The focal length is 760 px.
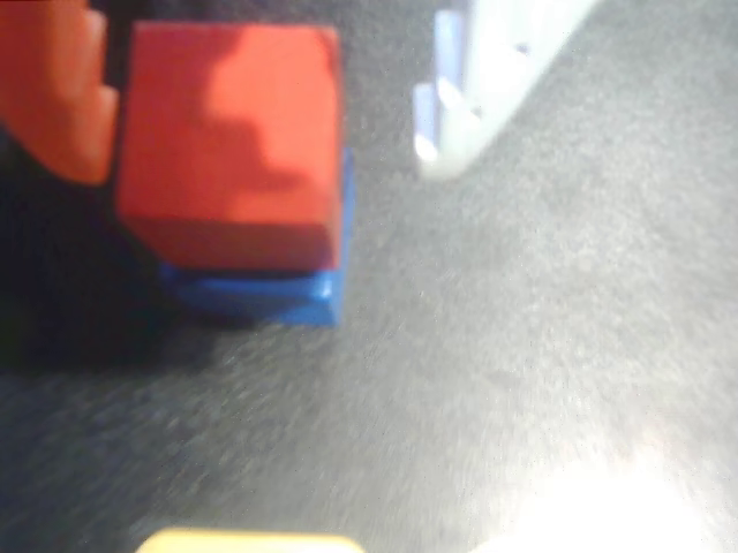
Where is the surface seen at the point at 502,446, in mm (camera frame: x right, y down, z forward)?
(20, 33, 142)

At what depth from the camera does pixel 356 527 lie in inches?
5.45

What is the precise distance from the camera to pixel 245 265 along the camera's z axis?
0.396ft

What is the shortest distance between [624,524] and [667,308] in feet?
0.142

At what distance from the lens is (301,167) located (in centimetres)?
10.0

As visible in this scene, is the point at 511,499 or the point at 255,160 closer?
the point at 255,160

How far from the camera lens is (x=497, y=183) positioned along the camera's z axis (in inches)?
6.22

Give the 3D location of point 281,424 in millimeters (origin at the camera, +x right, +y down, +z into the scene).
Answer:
(-22, 29, 144)

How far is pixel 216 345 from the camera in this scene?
5.87 inches

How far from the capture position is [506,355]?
147 mm

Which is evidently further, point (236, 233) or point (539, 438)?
point (539, 438)

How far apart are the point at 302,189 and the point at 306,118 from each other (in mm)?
10

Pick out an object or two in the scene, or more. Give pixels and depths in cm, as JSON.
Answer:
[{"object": "blue cube", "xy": [260, 295], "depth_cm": 13.1}, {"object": "red cube", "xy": [231, 138], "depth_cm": 10.1}, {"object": "dark grey table", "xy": [519, 380], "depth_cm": 14.6}]

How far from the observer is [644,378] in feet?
0.478

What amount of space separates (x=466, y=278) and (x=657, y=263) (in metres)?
0.040

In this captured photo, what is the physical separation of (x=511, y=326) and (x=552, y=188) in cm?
3.1

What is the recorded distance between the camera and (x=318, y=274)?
0.413 ft

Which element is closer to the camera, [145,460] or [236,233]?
[236,233]
